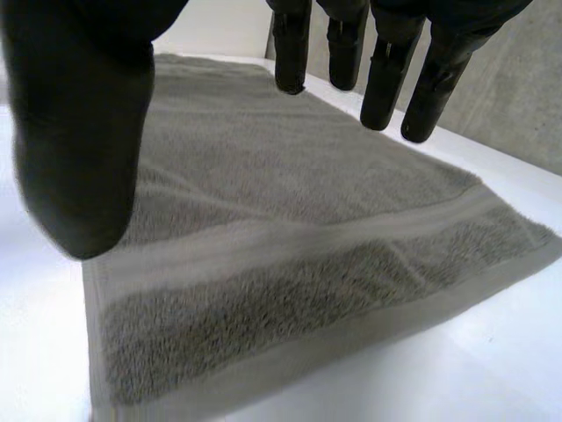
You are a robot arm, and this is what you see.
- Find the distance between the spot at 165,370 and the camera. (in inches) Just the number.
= 5.8
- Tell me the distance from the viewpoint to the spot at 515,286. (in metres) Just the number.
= 0.252
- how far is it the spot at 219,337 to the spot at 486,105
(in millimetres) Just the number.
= 665
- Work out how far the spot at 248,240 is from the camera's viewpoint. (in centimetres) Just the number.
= 22.8
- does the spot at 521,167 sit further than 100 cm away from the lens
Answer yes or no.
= No.
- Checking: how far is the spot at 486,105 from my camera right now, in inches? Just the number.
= 24.7
